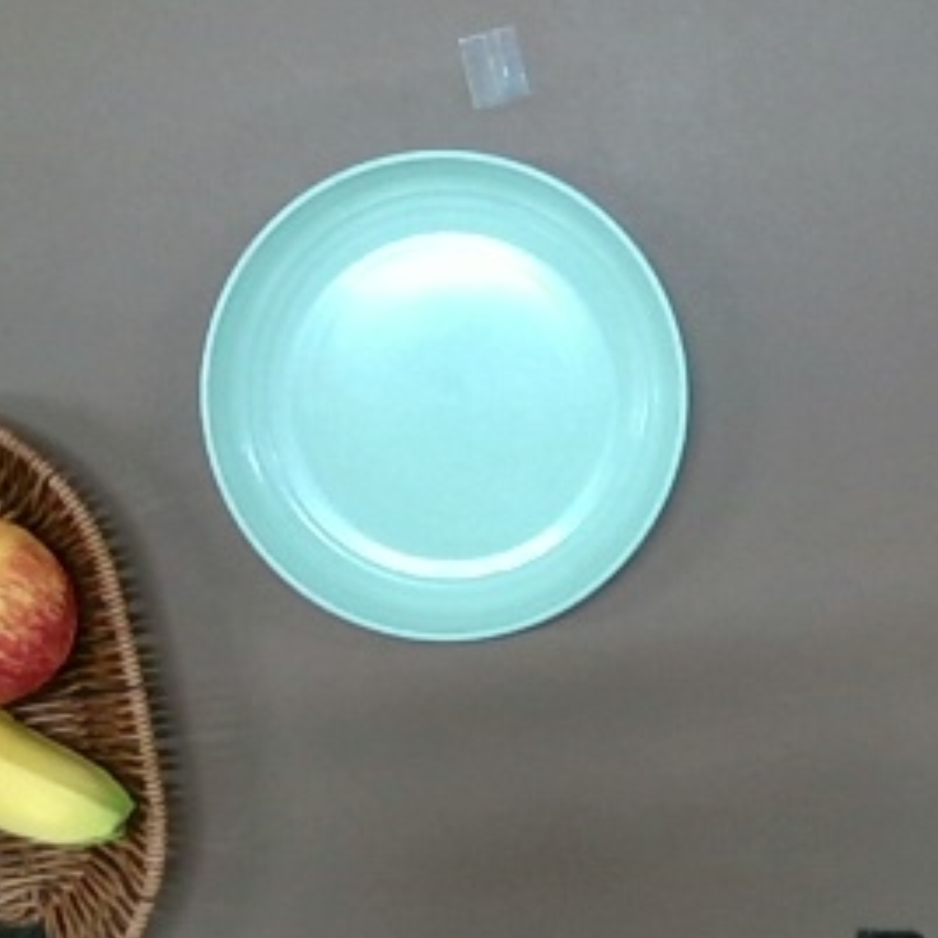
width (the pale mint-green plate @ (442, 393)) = 0.197 metres
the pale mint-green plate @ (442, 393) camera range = 0.567 metres
